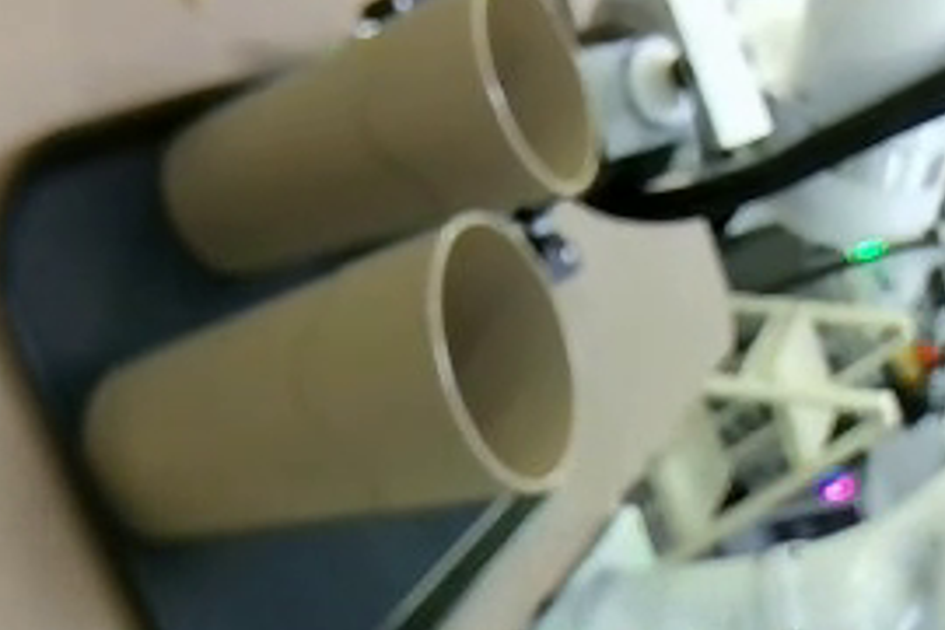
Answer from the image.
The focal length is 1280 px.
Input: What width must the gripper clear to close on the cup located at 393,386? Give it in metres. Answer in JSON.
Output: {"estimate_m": 0.073}
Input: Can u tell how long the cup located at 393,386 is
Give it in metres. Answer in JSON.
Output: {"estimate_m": 0.167}
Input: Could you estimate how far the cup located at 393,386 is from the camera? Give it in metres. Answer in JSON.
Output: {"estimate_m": 0.355}
